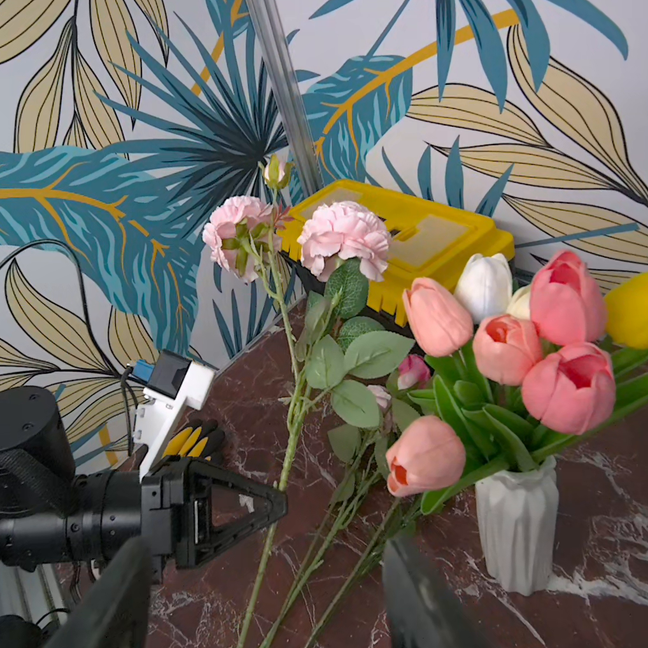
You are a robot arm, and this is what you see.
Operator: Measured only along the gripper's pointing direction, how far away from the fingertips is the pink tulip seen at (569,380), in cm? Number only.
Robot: 10
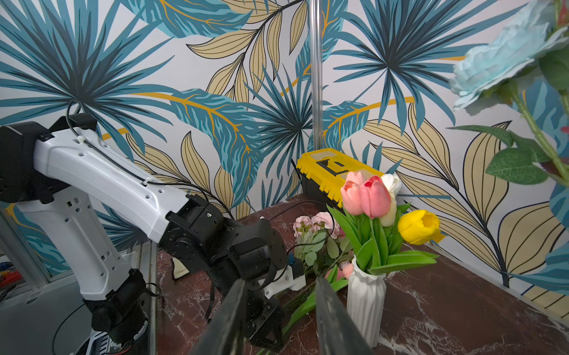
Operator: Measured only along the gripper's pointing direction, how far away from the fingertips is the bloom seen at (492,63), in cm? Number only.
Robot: 13
